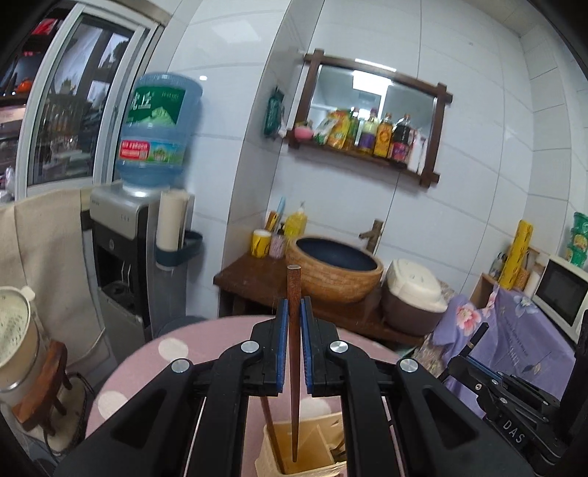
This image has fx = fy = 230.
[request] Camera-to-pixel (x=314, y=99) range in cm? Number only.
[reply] 94.8
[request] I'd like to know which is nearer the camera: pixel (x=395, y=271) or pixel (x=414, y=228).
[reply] pixel (x=395, y=271)
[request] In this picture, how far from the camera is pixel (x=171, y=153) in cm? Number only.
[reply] 59.2
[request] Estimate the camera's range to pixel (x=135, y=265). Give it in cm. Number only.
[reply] 56.7
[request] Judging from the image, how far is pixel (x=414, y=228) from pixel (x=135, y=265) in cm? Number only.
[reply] 117.8
